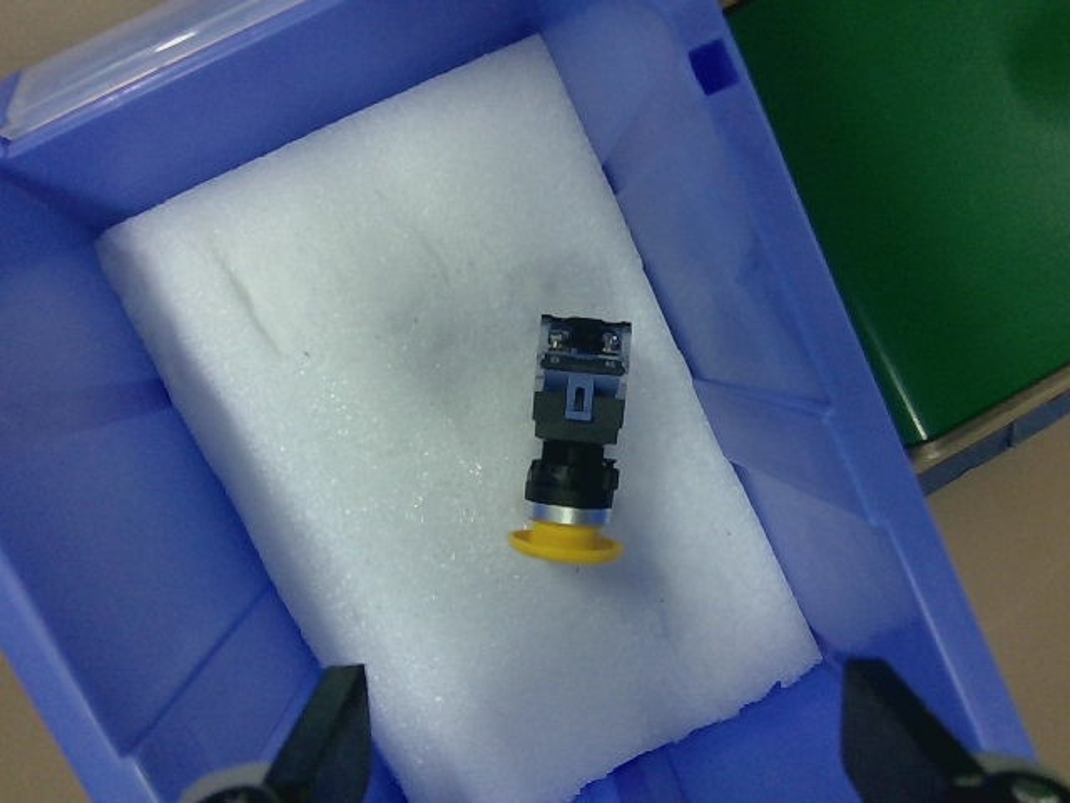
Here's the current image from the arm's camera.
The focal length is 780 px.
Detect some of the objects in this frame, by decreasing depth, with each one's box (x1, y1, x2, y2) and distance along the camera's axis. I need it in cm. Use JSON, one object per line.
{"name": "white foam sheet", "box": [99, 38, 818, 803], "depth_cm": 27.2}
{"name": "green board", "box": [729, 0, 1070, 445], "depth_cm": 24.2}
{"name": "blue plastic bin", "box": [0, 0, 1030, 803], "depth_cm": 20.3}

